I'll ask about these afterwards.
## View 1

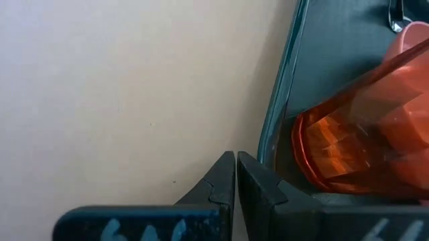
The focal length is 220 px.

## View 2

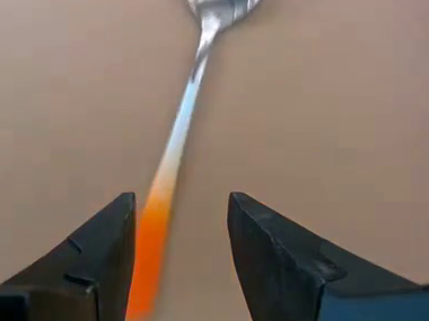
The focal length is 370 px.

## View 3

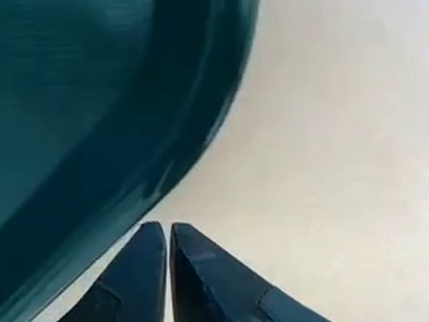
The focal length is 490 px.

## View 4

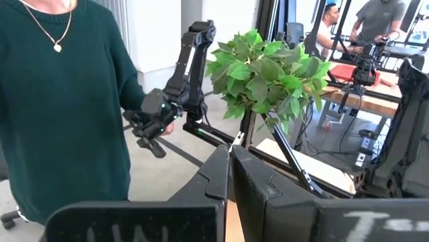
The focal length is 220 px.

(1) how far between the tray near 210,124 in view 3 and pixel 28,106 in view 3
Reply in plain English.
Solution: The actual distance between the tray near 210,124 in view 3 and pixel 28,106 in view 3 is close to 0.053 metres.
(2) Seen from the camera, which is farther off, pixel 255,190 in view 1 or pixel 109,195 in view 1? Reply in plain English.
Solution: Of pixel 255,190 in view 1 and pixel 109,195 in view 1, the camera is farther from pixel 109,195 in view 1.
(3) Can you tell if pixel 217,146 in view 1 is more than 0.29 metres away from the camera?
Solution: No.
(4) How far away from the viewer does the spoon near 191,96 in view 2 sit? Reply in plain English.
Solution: The range from the camera to the spoon near 191,96 in view 2 is 0.160 metres.
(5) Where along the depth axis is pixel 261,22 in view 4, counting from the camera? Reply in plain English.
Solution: By my estimate, pixel 261,22 in view 4 is 0.510 metres from the camera.
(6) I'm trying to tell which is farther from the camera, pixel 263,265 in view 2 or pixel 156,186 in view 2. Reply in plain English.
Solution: Comparing pixel 263,265 in view 2 with pixel 156,186 in view 2, the object at greater depth is pixel 156,186 in view 2.
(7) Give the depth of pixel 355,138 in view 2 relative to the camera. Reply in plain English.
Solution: Seen from the camera, pixel 355,138 in view 2 lies at a depth of 0.168 metres.
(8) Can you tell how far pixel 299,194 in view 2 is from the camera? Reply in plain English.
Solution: The distance from the camera to pixel 299,194 in view 2 is 0.166 metres.
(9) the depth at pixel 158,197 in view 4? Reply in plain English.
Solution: The distance from the camera to pixel 158,197 in view 4 is 1.925 metres.
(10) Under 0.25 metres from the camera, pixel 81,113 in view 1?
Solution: Yes.
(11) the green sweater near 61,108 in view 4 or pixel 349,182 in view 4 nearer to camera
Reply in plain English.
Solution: Checking the green sweater near 61,108 in view 4 against pixel 349,182 in view 4, the one with less depth is the green sweater near 61,108 in view 4.
